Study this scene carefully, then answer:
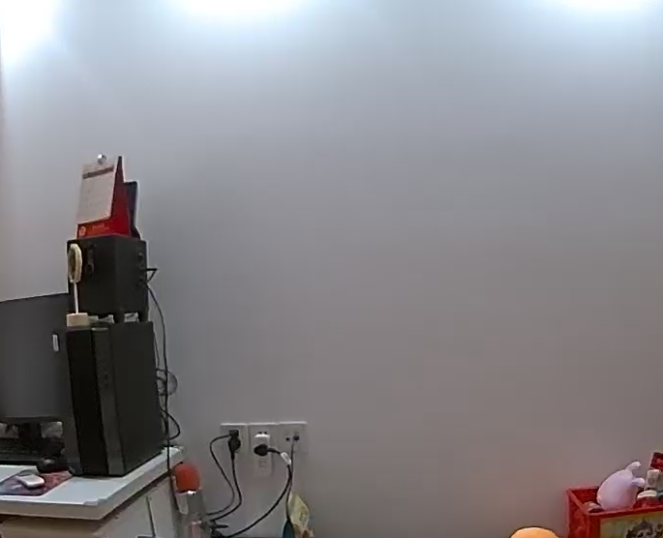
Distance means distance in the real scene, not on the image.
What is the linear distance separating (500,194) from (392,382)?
1.980ft

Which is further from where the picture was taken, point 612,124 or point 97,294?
point 612,124

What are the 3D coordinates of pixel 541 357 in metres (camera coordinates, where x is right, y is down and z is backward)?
(0.577, 0.237, -1.559)

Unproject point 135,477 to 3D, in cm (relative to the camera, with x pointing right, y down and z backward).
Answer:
(-48.7, 48.2, -132.8)

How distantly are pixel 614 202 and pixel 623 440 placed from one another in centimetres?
69.5

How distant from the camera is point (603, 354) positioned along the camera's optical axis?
1539mm

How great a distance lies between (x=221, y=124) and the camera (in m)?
1.73

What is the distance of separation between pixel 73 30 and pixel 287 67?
2.705 feet

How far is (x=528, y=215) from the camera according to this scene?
159.8cm

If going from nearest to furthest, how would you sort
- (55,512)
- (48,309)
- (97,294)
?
(55,512), (97,294), (48,309)

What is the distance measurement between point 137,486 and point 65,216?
90.5 cm

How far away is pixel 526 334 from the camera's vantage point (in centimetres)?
157.0

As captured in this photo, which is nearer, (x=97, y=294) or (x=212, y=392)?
(x=97, y=294)

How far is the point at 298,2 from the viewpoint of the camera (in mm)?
1737

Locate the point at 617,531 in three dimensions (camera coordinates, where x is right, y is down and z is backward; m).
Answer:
(0.720, 0.658, -1.282)

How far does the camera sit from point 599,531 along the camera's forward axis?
4.228 feet

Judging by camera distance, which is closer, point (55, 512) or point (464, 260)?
point (55, 512)

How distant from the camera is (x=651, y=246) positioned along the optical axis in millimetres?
1550

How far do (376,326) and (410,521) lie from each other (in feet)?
1.84

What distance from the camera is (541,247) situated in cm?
158.6

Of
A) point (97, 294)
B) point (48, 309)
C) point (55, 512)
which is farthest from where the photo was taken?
point (48, 309)

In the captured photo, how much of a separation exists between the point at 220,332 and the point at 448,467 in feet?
2.45

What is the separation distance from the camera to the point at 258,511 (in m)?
1.59
